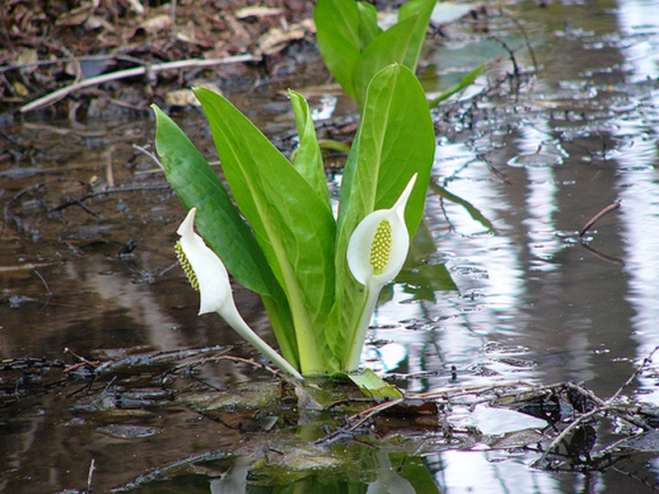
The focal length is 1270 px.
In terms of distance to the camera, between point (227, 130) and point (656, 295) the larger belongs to point (656, 295).
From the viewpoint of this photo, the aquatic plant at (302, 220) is 124 cm away.
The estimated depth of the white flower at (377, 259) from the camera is 119 cm.
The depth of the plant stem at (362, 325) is 125 cm.
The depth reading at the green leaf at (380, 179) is 126 cm.
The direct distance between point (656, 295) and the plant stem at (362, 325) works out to 40 cm.
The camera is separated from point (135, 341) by 147 cm.
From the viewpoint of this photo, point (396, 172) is 126 cm away.
